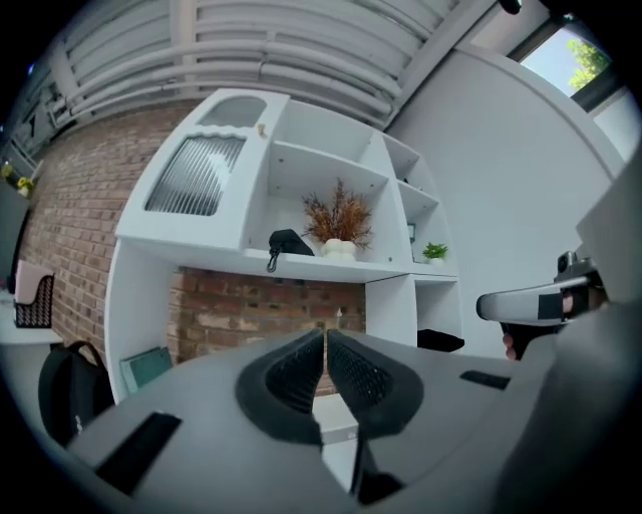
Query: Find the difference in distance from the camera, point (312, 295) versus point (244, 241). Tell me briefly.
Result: Point (312, 295) is farther from the camera than point (244, 241) by 319 millimeters.
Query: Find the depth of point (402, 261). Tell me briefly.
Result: In camera coordinates, point (402, 261) has a depth of 383 millimeters.
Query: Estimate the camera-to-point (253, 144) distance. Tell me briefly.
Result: The distance from the camera to point (253, 144) is 299 millimeters.
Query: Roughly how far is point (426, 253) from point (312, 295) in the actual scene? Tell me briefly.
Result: Point (312, 295) lies at a distance from point (426, 253) of about 471 millimeters.
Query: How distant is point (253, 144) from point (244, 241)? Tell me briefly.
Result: The distance of point (244, 241) from point (253, 144) is about 248 millimeters.
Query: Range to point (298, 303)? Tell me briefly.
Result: The z-distance from the camera to point (298, 303) is 551 millimeters.
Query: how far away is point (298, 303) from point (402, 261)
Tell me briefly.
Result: The actual distance between point (402, 261) and point (298, 303) is close to 388 millimeters.
